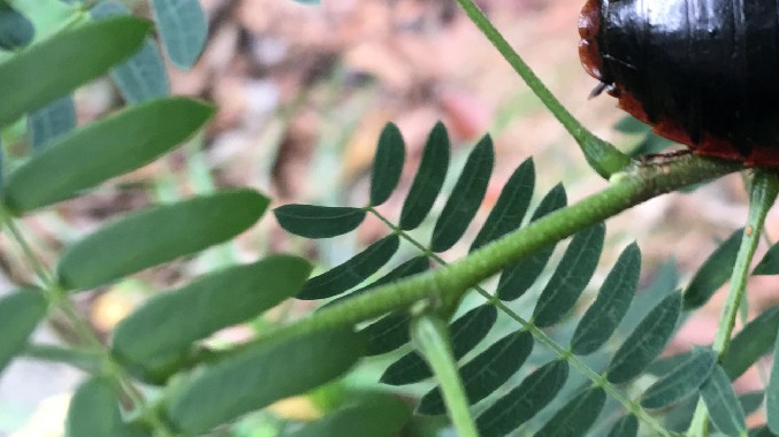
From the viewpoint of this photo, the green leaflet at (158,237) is 10 centimetres away.
